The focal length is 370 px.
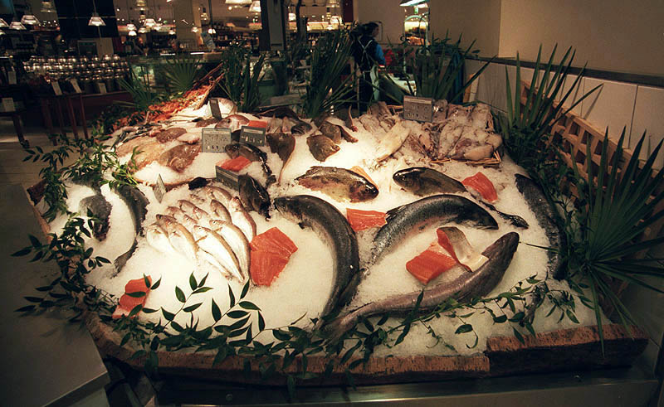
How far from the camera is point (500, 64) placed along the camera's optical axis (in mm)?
2982

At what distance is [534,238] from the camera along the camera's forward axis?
1726 mm

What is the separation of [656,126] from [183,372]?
204cm

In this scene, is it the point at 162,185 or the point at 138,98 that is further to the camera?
the point at 138,98

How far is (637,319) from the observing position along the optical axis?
1484 mm

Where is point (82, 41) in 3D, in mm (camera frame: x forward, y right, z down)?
(10211, -6842, -4463)

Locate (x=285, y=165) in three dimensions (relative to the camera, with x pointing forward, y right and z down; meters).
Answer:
(2.20, -0.28, -0.23)

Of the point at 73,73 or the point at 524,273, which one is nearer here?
the point at 524,273

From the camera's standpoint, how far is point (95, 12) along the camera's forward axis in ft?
33.0

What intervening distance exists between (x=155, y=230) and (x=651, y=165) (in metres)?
2.09

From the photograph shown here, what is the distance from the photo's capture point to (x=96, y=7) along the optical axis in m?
10.9

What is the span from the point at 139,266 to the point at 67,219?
84 cm

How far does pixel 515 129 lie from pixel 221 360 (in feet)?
6.86

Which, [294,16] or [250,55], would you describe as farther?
[294,16]

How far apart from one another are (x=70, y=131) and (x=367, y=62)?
6.44 m

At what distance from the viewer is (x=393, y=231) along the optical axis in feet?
5.60

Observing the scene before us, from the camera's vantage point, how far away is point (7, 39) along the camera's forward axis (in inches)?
346

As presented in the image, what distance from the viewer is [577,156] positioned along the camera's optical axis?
1.98m

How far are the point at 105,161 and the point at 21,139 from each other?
4.70 m

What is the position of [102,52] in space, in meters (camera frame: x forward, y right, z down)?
(10.82, -6.67, -4.39)

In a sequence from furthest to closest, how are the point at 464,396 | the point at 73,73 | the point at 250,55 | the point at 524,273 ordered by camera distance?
the point at 73,73, the point at 250,55, the point at 524,273, the point at 464,396

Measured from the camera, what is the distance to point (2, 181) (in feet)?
15.1

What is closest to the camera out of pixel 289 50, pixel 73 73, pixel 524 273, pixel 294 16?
pixel 524 273
